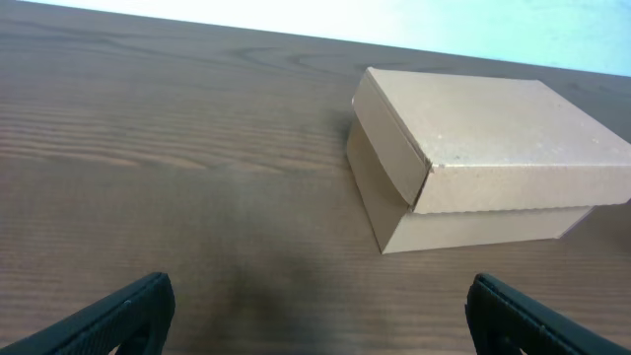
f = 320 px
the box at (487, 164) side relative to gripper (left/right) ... Right
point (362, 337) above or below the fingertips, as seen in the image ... Below
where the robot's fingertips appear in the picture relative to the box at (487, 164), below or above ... Below
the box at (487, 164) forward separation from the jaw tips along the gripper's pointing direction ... 12 cm
